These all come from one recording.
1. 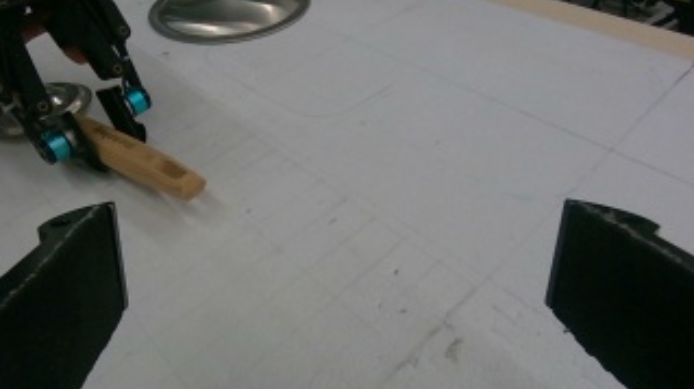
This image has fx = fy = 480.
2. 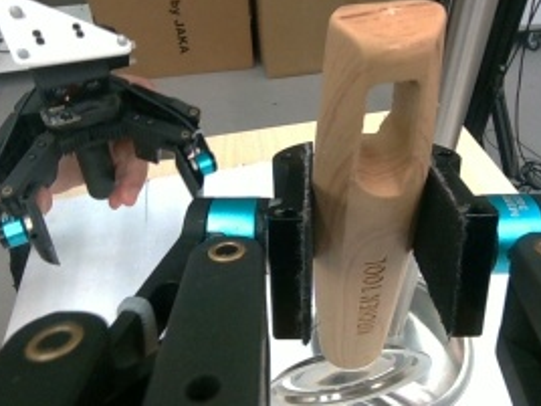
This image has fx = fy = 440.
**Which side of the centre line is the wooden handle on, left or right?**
right

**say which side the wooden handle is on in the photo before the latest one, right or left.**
left

